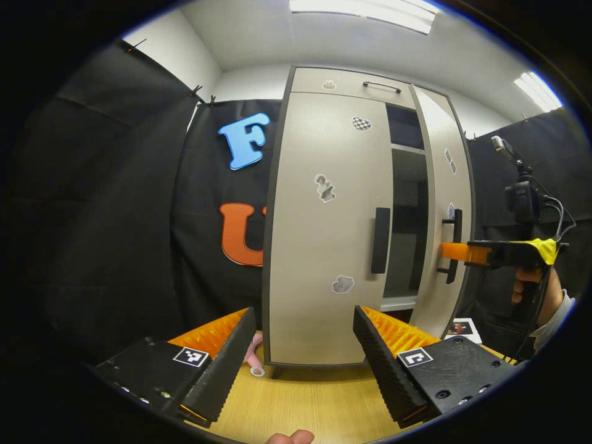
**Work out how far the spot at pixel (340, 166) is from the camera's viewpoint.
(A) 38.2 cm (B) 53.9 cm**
A

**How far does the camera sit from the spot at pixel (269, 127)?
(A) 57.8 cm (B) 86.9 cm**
B

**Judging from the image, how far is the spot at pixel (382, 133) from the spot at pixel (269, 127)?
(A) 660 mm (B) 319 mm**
A

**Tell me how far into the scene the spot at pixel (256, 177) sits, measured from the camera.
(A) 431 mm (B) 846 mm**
B

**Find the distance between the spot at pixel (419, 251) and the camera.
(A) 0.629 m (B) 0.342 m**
A

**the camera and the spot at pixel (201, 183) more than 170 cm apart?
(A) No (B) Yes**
A

